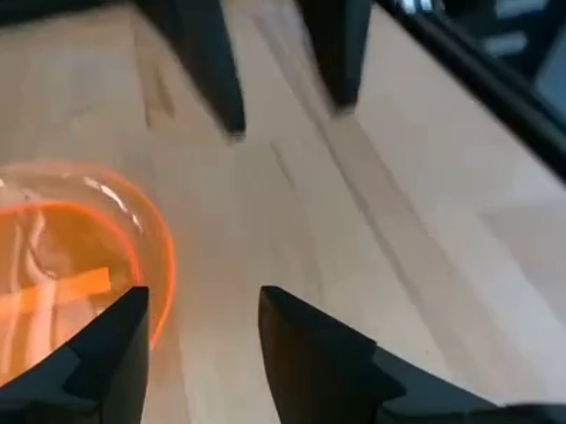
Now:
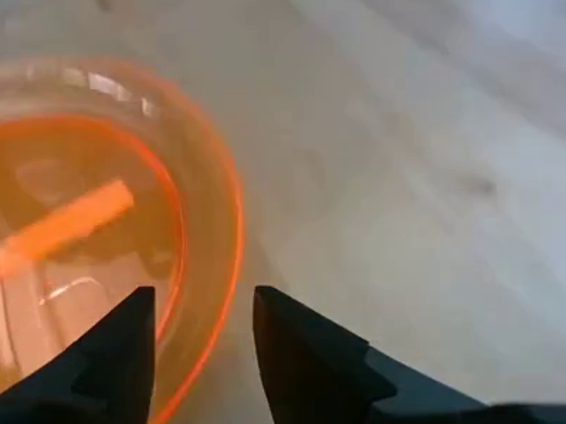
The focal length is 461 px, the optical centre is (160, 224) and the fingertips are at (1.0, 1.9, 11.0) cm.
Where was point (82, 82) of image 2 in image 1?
[99, 190]
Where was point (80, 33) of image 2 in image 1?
[121, 144]
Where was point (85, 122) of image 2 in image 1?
[98, 217]
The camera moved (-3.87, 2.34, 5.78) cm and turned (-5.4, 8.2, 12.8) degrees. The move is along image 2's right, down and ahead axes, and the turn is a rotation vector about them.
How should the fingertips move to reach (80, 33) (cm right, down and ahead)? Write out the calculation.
Same point in image 1: (121, 144)
Lens distortion: small
With the camera's turn undone = (121, 144) rotated by (5.4, -8.2, -12.8) degrees = (30, 115)
Disparity in y = 115 - 33 = 82 px
Pixels from centre = 115 - 224 = -109 px
Depth = (focal length * move down - pixels from centre * move ahead) / disparity = (461 * 2.34 - (-109) * 5.78) / 82 = (1078.74 - (-630.02)) / 82 = 1708.76 / 82 = 20.8 cm
Right of the camera = (x - centre x) * depth / focal length = (80 - 160) * 20.8 / 461 = -3.6 cm
Down from the camera = (y - centre y) * depth / focal length = (33 - 224) * 20.8 / 461 = -8.6 cm
From the fingertips = (right, down, depth) - fingertips = (-3.6, -8.6, 20.8) - (1.0, 1.9, 11.0) = (-4.6, -10.5, 9.8) cm
If I closed now, would that point be between the fingertips? no
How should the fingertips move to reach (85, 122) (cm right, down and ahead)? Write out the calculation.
Same point in image 1: (98, 217)
Lens distortion: small
With the camera's turn undone = (98, 217) rotated by (5.4, -8.2, -12.8) degrees = (24, 195)
Disparity in y = 195 - 122 = 73 px
Pixels from centre = 195 - 224 = -29 px
Depth = (focal length * move down - pixels from centre * move ahead) / disparity = (461 * 2.34 - (-29) * 5.78) / 73 = (1078.74 - (-167.62)) / 73 = 1246.36 / 73 = 17.1 cm
Right of the camera = (x - centre x) * depth / focal length = (85 - 160) * 17.1 / 461 = -2.8 cm
Down from the camera = (y - centre y) * depth / focal length = (122 - 224) * 17.1 / 461 = -3.8 cm
From the fingertips = (right, down, depth) - fingertips = (-2.8, -3.8, 17.1) - (1.0, 1.9, 11.0) = (-3.8, -5.7, 6.1) cm
If I closed now, would that point be between the fingertips? no
